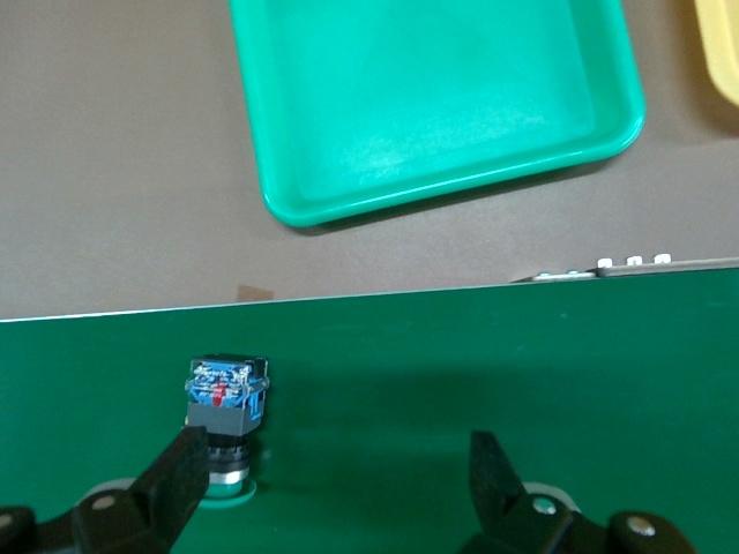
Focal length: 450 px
How far does the green tray at pixel x=386, y=103 sit to either side of the jaws? Roughly 0.9 inches right for the green tray at pixel x=386, y=103.
What forward advance puts the fingertips level with the green tray at pixel x=386, y=103? Something like 7.1 inches.
Looking at the image, is the yellow tray at pixel x=719, y=40 situated on the gripper's left or right? Right, judging by the image.
Would the hand remain short of the yellow tray at pixel x=719, y=40 following a 6 inches forward move along its axis? (yes/no) No
What vertical offset, in the gripper frame, lies between the yellow tray at pixel x=719, y=40 and the gripper's approach axis? 7.4 inches up.
